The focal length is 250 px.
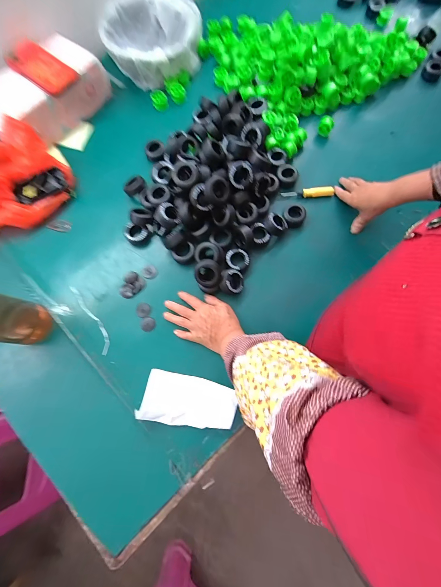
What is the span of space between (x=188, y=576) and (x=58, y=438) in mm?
885

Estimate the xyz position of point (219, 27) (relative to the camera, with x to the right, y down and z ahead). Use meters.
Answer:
(-0.001, -0.770, 0.699)

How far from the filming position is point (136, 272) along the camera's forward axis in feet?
1.696

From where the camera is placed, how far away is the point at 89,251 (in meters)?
0.537

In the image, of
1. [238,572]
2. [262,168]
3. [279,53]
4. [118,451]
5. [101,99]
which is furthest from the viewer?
[238,572]

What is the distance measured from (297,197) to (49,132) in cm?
59.6

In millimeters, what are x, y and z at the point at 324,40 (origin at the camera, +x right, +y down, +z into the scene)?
(249, -601, 570)

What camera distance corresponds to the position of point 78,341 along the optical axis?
0.489 m

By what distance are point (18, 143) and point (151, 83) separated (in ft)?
1.210

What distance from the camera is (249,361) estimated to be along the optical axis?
299mm

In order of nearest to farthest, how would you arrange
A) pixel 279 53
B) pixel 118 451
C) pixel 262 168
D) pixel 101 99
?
1. pixel 118 451
2. pixel 262 168
3. pixel 279 53
4. pixel 101 99

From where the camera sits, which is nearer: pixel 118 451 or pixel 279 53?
pixel 118 451

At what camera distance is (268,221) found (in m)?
0.519

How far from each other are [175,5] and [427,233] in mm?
880

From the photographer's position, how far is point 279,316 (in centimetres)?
48.9

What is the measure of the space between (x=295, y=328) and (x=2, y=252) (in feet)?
2.060

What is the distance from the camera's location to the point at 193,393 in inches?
17.87

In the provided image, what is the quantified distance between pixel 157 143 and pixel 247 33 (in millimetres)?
482

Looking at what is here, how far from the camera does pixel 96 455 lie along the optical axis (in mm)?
432

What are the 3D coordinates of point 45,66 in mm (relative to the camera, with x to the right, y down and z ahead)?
(-386, -503, 545)

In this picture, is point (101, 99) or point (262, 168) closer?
point (262, 168)

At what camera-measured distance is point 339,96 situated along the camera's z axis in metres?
0.613

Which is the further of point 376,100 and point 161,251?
point 376,100
